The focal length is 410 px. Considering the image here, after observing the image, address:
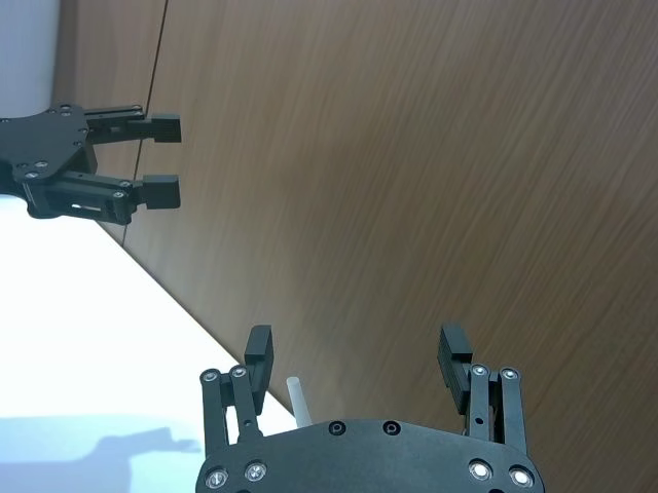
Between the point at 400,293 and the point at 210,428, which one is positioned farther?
the point at 400,293

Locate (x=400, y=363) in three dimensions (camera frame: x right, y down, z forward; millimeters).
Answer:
(69, 116, 401)

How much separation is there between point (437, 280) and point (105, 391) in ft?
1.204

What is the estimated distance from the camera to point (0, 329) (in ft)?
1.502

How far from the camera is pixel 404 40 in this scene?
0.365 metres

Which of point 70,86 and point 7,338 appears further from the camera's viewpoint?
point 70,86

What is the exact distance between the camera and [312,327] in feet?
1.526

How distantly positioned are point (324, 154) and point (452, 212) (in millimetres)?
153

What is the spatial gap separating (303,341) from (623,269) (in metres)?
0.321

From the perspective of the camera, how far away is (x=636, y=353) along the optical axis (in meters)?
0.285

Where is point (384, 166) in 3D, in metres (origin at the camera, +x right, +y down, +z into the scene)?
(0.051, -0.077, 0.390)

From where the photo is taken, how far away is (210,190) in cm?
55.0

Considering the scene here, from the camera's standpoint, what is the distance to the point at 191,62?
1.793 ft

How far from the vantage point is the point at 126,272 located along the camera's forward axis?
64.5 centimetres

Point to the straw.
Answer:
(299,399)

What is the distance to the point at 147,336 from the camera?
0.529 meters

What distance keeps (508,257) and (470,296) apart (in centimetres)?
4.7

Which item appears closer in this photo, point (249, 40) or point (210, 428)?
point (210, 428)
